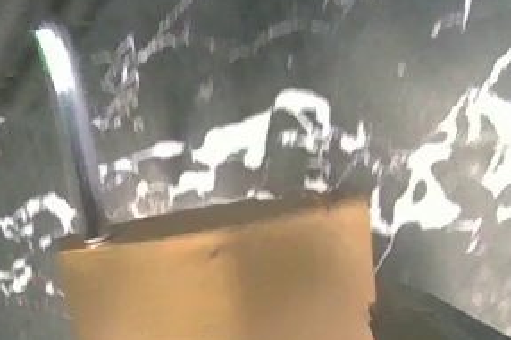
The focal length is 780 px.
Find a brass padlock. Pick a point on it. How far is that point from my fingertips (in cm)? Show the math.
Where the fingertips would meet: at (161, 299), depth: about 14.9 cm
Brass padlock: at (218, 294), depth: about 15.8 cm
Ahead = object depth - fingertip depth = 15.8 - 14.9 = 0.9 cm
Right of the fingertips: about 1.2 cm
Down from the fingertips: about 0.0 cm
Straight-line distance = sqrt(ahead^2 + right^2 + down^2) = sqrt(0.9^2 + 1.2^2 + 0.0^2) = 1.5 cm
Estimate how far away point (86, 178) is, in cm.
15.9
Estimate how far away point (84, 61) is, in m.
0.30
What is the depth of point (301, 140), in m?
0.28
